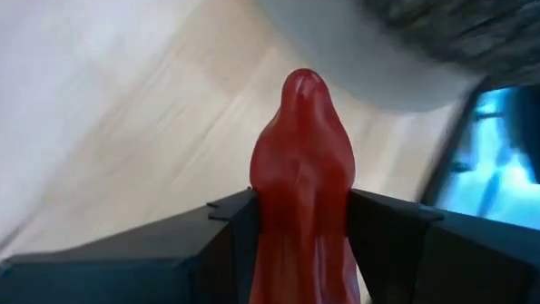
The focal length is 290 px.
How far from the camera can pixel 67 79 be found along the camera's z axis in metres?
0.136

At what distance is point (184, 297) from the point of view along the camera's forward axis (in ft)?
0.126

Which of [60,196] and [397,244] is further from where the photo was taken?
[60,196]

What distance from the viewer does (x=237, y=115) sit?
0.178m

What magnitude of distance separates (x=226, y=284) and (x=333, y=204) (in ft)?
0.167

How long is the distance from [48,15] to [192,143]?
8.6cm

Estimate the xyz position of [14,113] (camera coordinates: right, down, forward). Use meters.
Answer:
(-0.110, -0.016, 0.127)

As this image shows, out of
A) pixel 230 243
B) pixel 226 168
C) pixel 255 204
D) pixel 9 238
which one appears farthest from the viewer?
pixel 226 168

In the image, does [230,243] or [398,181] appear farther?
[398,181]

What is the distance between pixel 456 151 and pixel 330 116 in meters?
0.245

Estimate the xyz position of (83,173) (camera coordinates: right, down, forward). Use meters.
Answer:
(-0.089, 0.010, 0.140)

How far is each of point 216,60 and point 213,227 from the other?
134 millimetres

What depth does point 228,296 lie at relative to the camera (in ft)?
0.203

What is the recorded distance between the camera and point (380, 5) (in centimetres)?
21.3

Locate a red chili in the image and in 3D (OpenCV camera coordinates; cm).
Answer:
(300, 171), at (1.0, 0.6, 9.9)

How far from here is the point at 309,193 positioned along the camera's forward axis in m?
0.099

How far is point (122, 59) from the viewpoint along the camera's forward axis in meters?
0.147

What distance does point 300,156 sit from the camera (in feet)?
0.326
